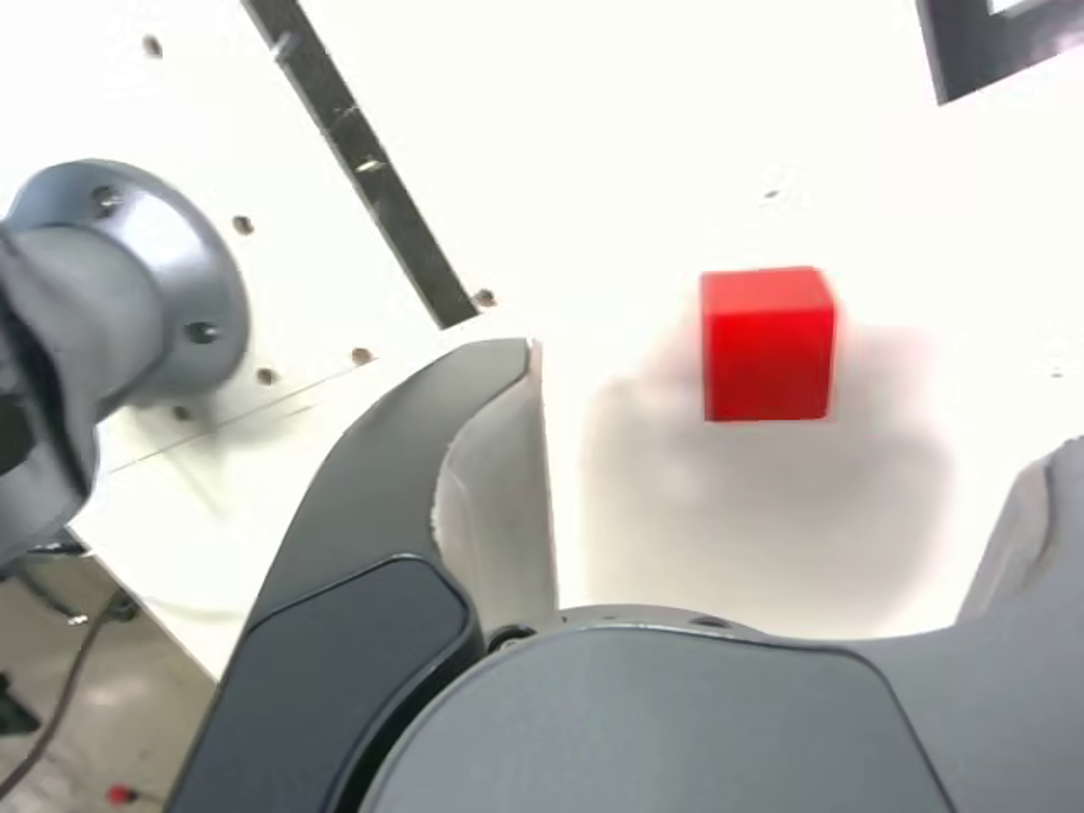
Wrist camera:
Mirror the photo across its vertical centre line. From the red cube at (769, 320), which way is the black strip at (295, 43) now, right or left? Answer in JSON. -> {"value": "right"}
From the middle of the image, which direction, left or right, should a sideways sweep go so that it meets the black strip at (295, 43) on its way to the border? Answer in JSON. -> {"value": "left"}
